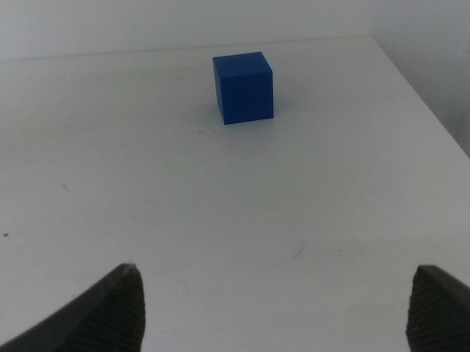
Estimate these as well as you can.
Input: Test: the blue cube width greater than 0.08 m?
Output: No.
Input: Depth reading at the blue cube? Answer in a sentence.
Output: The blue cube appears at a camera distance of 0.425 m.
